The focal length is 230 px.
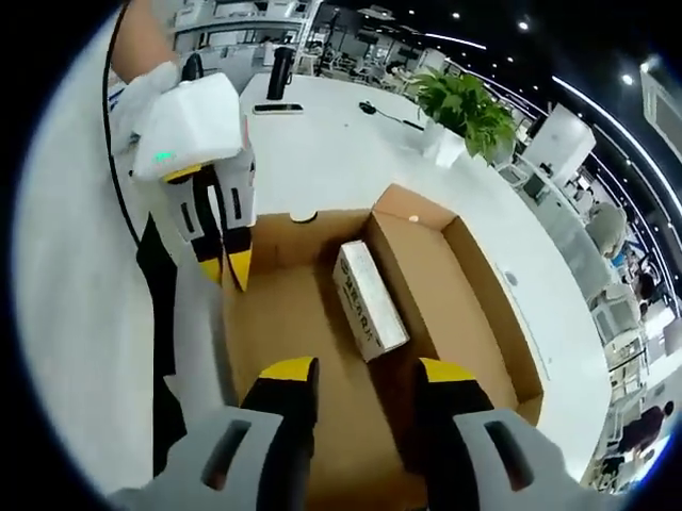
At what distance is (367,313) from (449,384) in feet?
0.432

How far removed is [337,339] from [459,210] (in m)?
0.444

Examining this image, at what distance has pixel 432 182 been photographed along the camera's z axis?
55.2 centimetres

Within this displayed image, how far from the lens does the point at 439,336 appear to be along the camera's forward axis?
0.185m

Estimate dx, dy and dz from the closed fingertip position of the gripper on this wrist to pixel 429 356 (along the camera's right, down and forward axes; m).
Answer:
(0.051, 0.027, 0.048)

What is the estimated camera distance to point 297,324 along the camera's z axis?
0.777 ft

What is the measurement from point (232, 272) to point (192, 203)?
0.240 ft

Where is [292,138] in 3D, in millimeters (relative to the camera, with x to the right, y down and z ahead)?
(-160, -301, 479)

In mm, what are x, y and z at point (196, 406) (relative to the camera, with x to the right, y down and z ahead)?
(-164, 148, 149)

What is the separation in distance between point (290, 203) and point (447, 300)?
0.274 metres

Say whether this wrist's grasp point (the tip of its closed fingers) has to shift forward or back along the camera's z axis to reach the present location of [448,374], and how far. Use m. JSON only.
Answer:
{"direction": "back", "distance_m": 0.042}

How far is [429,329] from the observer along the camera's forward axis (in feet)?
0.595

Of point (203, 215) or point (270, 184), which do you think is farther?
point (270, 184)

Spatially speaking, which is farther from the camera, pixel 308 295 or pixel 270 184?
pixel 270 184

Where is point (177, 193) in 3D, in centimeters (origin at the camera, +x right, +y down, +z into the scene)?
(-14.3, -5.4, 13.0)

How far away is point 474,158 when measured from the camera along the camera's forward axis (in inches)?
36.07

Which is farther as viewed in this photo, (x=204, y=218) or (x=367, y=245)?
(x=367, y=245)

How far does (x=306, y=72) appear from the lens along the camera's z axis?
258.6 centimetres

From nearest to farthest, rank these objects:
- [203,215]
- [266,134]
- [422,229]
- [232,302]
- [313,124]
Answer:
[203,215], [232,302], [422,229], [266,134], [313,124]

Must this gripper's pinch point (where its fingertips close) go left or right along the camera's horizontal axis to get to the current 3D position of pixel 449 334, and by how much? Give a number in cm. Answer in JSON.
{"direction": "right", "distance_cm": 7.7}

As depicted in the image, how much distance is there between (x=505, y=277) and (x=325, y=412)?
0.441 m

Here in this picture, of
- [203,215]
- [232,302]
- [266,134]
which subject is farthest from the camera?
[266,134]

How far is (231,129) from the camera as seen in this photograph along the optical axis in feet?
0.298

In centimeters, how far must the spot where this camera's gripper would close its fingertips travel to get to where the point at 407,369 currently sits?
9.6

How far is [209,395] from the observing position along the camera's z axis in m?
0.162

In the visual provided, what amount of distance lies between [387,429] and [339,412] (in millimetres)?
58

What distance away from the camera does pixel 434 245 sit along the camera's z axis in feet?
0.965
